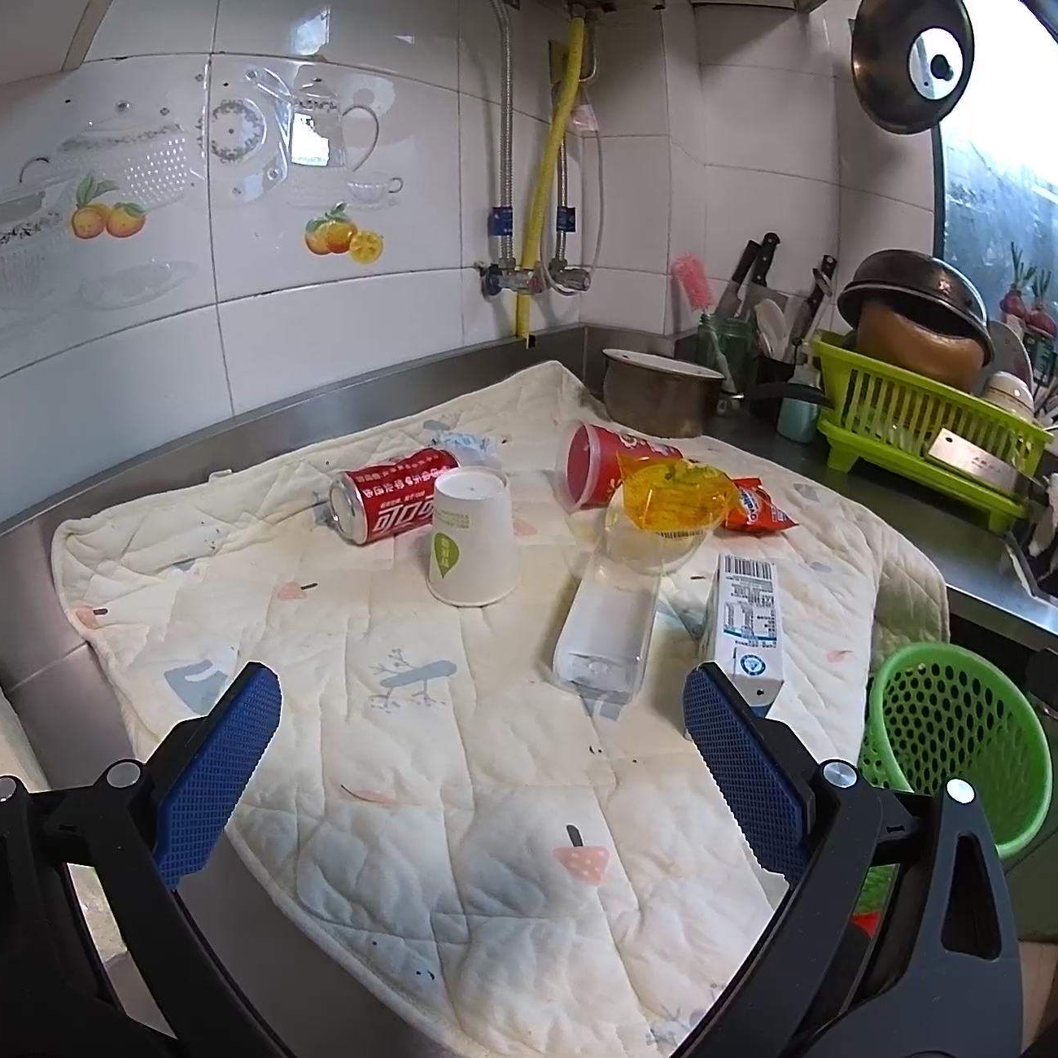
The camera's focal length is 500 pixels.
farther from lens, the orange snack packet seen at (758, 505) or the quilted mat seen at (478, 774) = orange snack packet
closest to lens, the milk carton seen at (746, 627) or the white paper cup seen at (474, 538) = milk carton
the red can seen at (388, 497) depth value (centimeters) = 40.8
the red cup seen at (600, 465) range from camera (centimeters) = 43.8
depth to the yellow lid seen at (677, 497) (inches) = 14.1
